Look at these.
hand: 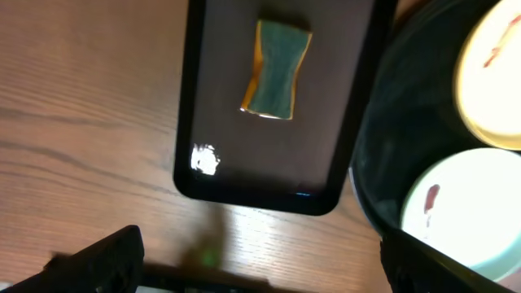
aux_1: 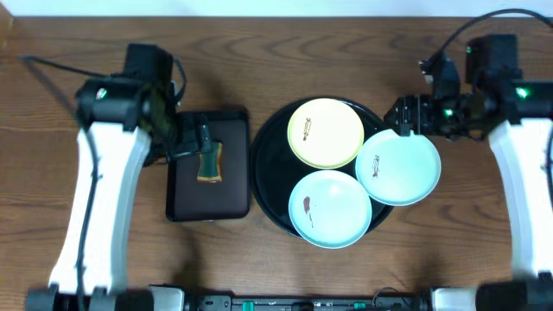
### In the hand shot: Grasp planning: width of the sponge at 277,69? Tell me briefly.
Somewhere near 4.6 centimetres.

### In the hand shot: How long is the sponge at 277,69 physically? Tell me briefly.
Roughly 9.1 centimetres.

